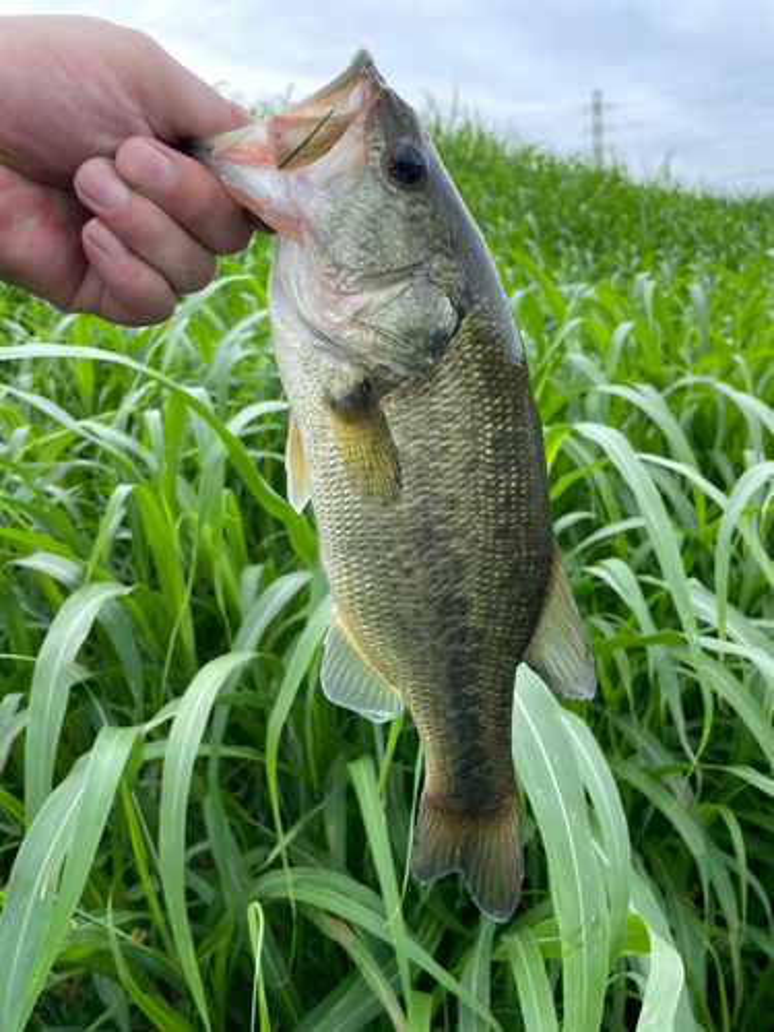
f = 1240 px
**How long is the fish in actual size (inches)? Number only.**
11.2

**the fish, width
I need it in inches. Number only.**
3.4

